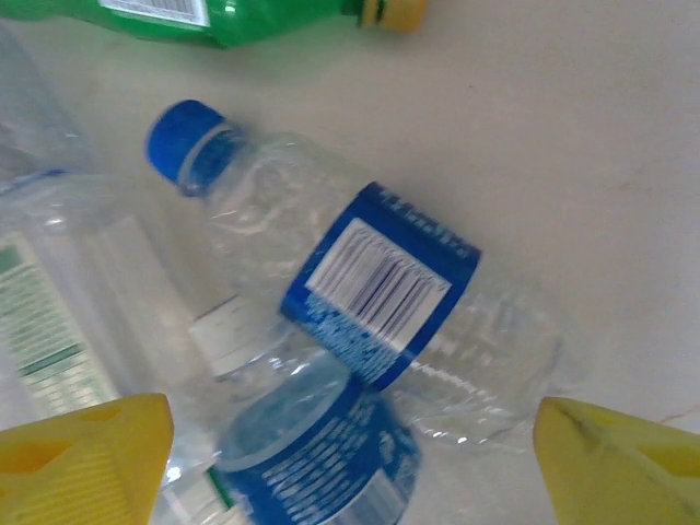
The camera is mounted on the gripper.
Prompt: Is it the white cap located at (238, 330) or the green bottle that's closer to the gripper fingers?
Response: The white cap

